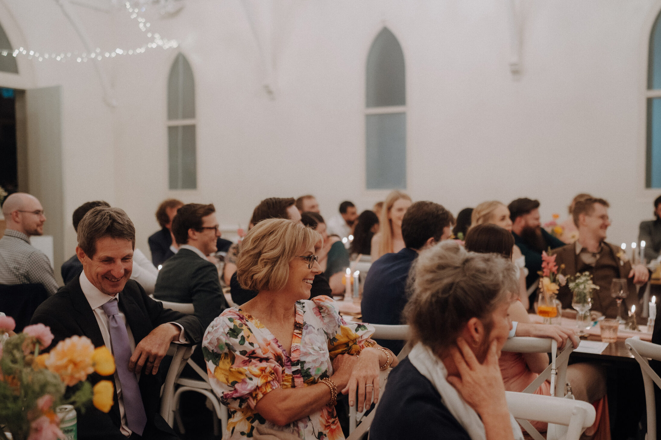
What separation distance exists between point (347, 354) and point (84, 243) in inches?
40.7

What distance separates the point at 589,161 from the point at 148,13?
7.10 metres

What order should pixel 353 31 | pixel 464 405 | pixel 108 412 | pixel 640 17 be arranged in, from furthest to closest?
pixel 353 31, pixel 640 17, pixel 108 412, pixel 464 405

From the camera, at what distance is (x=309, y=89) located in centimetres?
833

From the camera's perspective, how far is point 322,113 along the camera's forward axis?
27.1 ft

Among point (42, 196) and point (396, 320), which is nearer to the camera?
point (396, 320)

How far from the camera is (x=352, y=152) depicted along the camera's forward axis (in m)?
8.13

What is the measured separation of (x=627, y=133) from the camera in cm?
659

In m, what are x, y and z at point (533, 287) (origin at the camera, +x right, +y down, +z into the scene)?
(1.68, 0.56, 4.72)

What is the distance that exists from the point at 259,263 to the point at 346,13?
676 centimetres

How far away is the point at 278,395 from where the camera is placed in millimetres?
1819

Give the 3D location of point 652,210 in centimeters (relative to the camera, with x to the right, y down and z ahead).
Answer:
(369, -11, 653)

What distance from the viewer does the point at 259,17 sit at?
8.43 metres

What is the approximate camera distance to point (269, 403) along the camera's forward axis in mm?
1808

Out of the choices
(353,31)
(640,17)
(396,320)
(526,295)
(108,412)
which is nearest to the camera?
(108,412)

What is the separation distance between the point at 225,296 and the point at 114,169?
6.25 m

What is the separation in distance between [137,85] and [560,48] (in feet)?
21.5

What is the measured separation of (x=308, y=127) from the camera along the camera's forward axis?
8397 mm

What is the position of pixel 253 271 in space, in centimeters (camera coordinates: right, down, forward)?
(-27, 18, 202)

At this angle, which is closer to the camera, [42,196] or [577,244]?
[577,244]

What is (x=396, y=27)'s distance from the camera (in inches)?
304

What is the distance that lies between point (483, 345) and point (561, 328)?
1.17 m

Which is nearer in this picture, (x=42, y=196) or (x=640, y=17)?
(x=640, y=17)
